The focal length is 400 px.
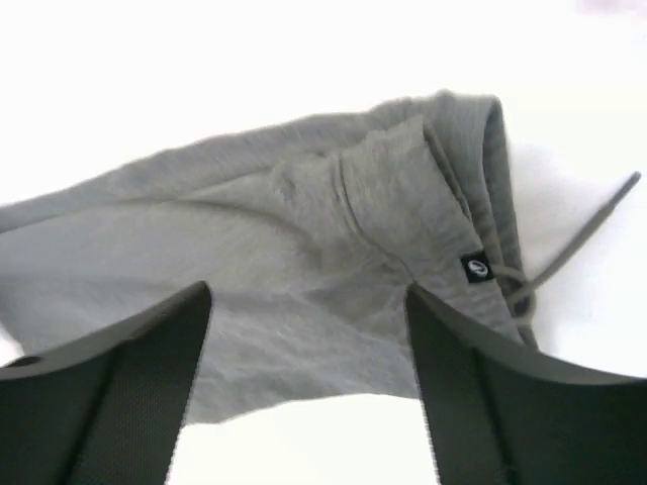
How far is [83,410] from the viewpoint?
2.85 inches

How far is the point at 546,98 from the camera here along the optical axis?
0.683ft

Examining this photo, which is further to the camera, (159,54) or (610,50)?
(159,54)

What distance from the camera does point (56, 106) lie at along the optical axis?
0.307 metres

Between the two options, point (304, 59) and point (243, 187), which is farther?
point (243, 187)

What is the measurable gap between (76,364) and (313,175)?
0.620 feet

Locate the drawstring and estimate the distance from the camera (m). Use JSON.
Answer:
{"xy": [596, 222], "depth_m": 0.224}

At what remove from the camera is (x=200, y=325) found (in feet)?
0.460

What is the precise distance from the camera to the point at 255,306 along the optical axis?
0.302 m

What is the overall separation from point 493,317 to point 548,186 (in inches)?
3.21

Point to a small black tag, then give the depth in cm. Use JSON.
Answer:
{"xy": [476, 268], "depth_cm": 20.9}

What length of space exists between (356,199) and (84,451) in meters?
0.185

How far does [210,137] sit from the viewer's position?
10.82 inches

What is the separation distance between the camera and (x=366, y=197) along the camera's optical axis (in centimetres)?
23.0

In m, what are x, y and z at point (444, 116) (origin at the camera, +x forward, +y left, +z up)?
(0.222, -0.068, 0.074)

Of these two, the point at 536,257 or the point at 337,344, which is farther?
the point at 337,344

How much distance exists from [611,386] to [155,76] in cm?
30.2

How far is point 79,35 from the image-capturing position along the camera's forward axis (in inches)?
10.87

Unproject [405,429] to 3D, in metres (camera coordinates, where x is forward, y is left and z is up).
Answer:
(0.333, -0.069, -0.153)
